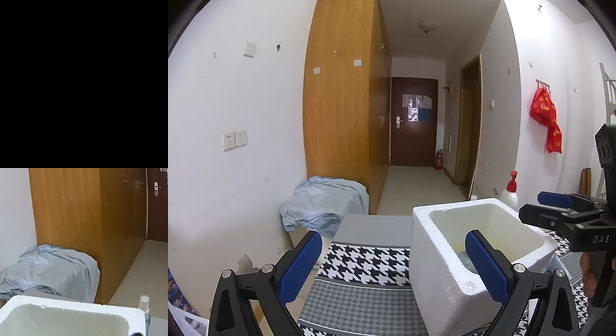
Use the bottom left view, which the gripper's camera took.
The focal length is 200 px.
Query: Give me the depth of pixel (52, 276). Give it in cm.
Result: Approx. 119.8 cm
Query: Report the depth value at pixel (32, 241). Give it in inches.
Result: Approx. 63.1 in
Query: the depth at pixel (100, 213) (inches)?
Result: Approx. 52.6 in
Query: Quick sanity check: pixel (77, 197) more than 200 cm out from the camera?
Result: Nope
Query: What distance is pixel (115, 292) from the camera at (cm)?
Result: Approx. 197.1 cm
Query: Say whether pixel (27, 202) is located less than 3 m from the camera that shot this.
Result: Yep
